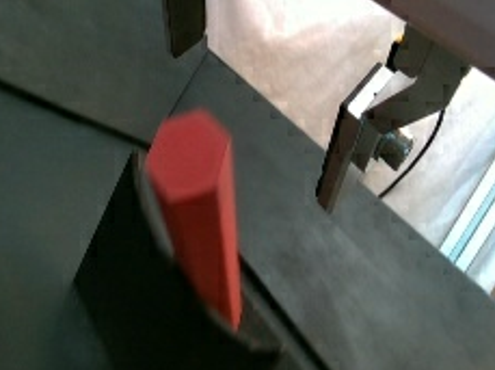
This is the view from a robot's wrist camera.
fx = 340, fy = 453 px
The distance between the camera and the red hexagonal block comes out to 12.6 centimetres.
